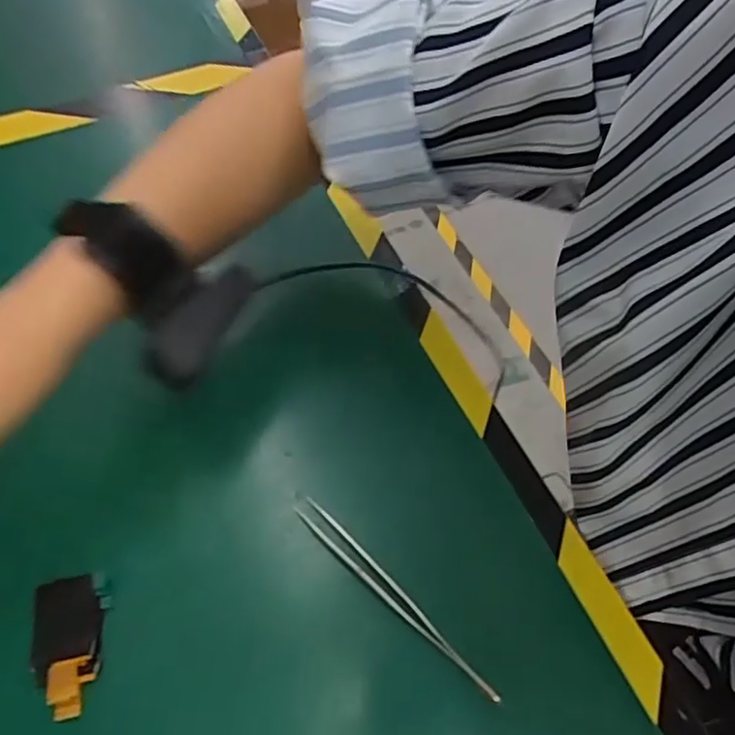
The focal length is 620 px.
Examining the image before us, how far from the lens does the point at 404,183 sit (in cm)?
29.3

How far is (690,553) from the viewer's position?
31.5cm

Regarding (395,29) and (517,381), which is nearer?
(395,29)

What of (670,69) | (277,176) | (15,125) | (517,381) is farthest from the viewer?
(517,381)

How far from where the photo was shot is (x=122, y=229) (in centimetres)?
28.5

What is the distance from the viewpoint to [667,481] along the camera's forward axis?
0.317 m

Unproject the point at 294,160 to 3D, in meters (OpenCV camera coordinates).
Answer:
(-0.038, -0.107, 0.318)

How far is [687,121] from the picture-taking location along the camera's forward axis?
0.647 feet

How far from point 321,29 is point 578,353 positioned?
0.623 feet

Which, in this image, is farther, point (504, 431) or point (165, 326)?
point (504, 431)

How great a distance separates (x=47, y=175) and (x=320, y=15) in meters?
0.363

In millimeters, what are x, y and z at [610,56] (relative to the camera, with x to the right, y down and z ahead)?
(81, -103, 204)

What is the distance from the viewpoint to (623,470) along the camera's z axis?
317 mm

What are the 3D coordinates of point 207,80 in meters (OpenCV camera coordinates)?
(-0.139, -0.250, 0.538)

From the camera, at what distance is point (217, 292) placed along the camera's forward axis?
326mm

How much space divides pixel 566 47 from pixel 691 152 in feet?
0.182

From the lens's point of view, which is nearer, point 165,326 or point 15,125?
point 165,326

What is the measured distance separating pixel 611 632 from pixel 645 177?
204 millimetres

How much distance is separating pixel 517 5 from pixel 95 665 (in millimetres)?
330

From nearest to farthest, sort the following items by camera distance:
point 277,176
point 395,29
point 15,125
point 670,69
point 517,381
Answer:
point 670,69
point 395,29
point 277,176
point 15,125
point 517,381

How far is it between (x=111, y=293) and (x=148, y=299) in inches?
0.72

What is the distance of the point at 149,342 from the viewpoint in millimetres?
298

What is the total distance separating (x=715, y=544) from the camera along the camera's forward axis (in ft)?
0.970
